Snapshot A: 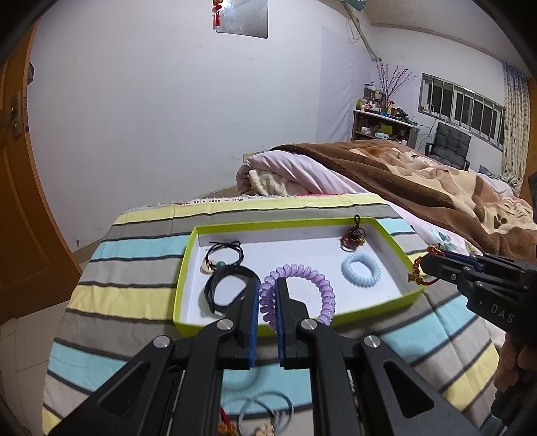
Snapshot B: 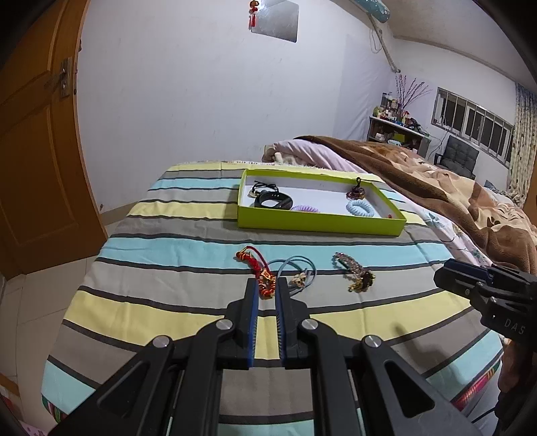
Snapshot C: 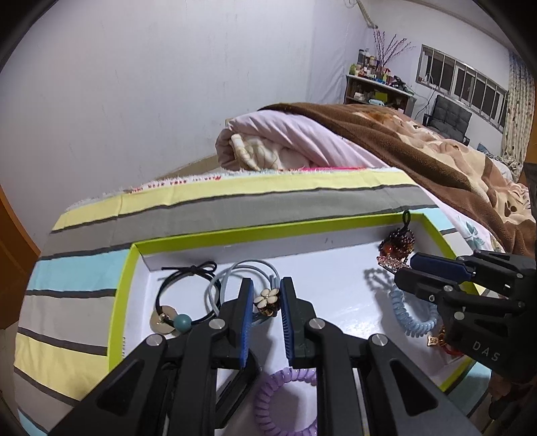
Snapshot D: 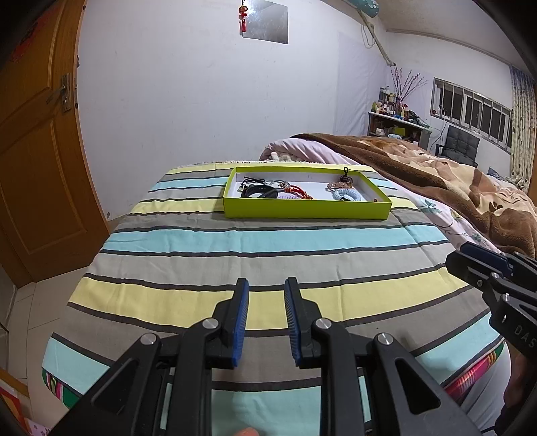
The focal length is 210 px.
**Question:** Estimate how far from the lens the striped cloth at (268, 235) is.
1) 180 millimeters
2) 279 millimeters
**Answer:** 2

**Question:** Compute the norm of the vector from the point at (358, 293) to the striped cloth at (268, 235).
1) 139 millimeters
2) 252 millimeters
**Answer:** 1

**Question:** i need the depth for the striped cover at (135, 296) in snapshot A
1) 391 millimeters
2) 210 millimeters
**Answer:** 2

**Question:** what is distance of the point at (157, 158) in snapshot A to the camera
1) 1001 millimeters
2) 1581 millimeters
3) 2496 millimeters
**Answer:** 1

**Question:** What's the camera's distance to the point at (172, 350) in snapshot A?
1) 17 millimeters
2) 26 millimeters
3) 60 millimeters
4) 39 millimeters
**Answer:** 3

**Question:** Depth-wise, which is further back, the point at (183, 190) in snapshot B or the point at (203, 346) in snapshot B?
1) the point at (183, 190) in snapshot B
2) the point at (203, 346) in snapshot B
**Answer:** 1

